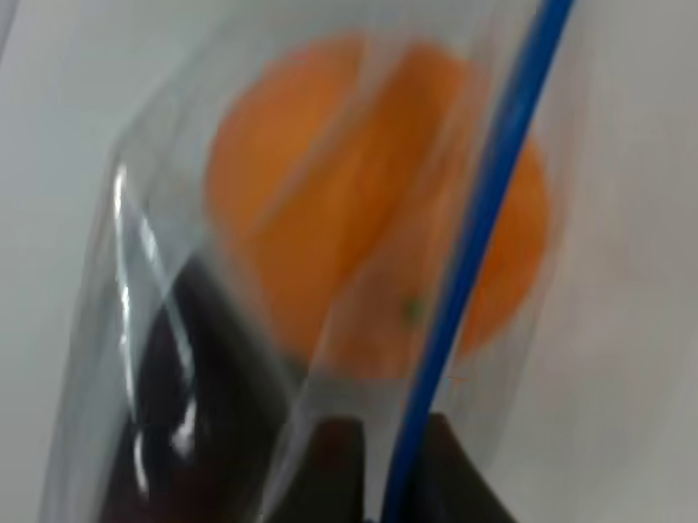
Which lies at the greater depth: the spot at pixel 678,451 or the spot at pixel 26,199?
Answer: The spot at pixel 26,199
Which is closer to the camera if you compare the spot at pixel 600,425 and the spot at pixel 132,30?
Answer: The spot at pixel 600,425
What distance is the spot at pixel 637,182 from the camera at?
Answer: 19.4cm
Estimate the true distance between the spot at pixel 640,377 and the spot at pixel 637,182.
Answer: 4.6cm
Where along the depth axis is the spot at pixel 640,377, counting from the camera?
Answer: 17.4cm
